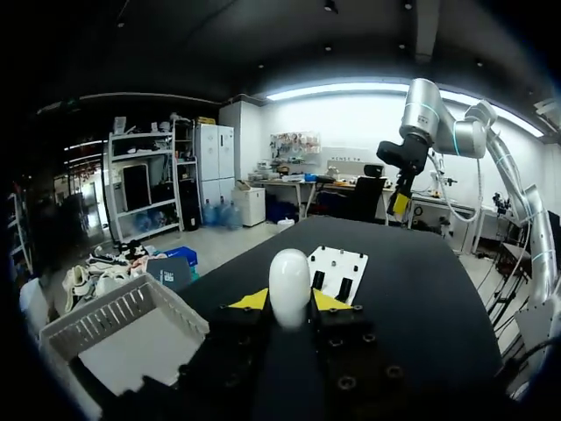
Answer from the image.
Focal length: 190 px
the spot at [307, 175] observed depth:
310 centimeters
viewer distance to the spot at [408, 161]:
32 centimeters
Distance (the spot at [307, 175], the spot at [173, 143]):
239 centimeters
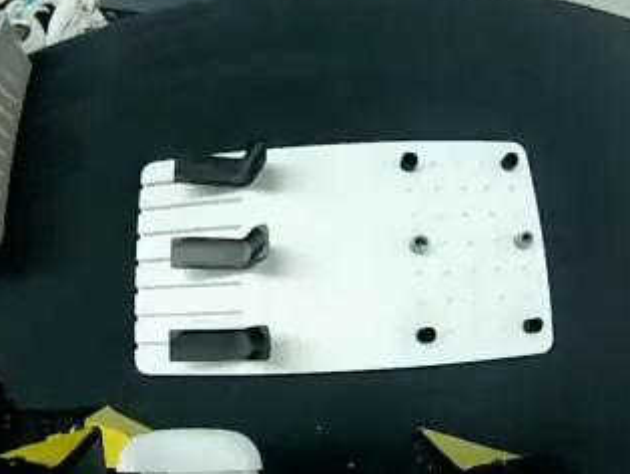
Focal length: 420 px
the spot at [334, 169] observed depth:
30 centimeters
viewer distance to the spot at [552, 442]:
25 centimeters
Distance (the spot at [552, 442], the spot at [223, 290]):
27 centimeters
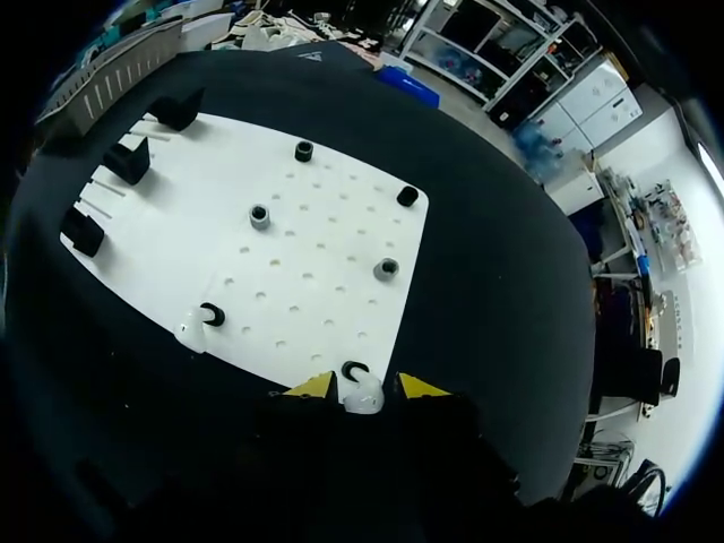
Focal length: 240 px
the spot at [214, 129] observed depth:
13 centimeters
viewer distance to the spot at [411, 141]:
20 centimeters
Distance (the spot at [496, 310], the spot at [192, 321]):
21 centimeters
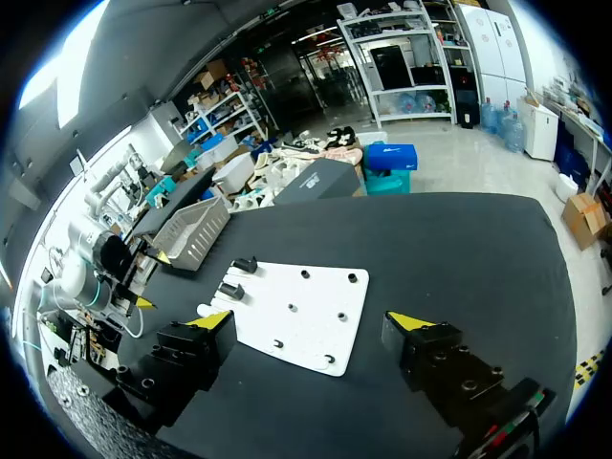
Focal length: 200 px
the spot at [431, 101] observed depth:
193 centimeters
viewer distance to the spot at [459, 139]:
168 centimeters
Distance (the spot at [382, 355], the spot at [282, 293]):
19 centimeters
